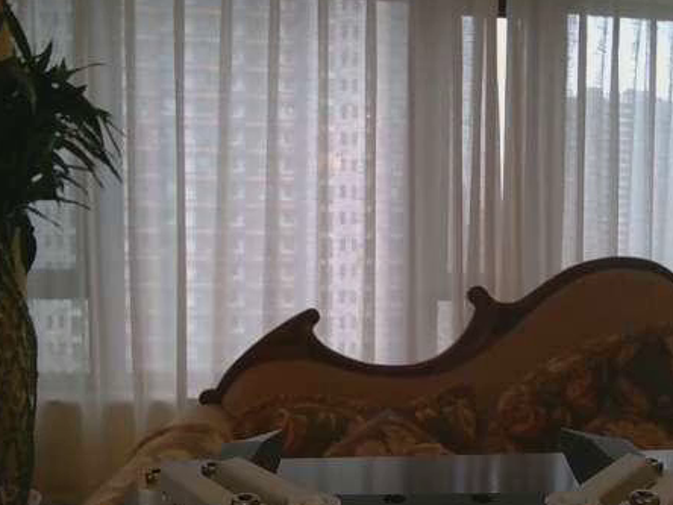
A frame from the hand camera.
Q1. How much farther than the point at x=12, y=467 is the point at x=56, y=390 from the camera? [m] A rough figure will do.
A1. 0.8 m

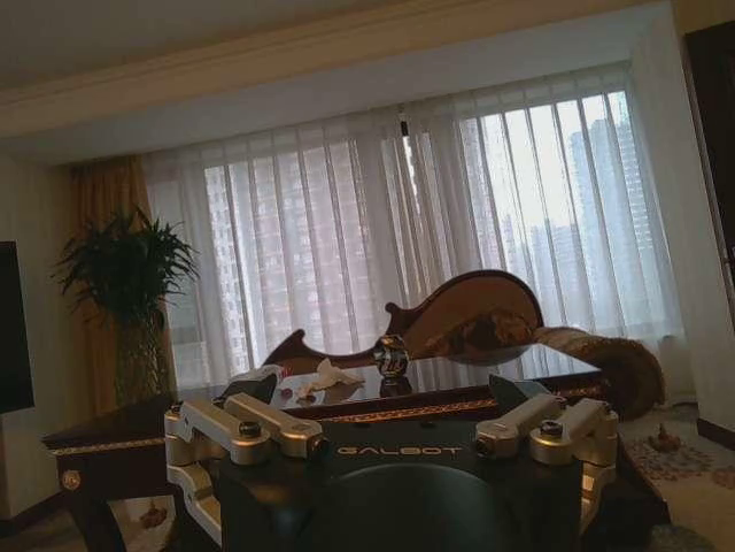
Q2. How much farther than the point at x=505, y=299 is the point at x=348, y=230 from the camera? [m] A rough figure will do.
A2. 0.8 m

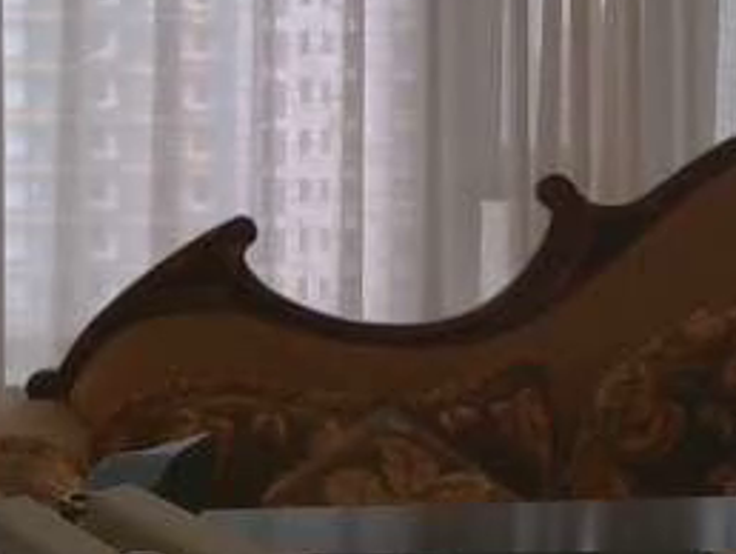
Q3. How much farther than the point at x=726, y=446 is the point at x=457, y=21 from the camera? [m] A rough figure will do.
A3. 0.8 m

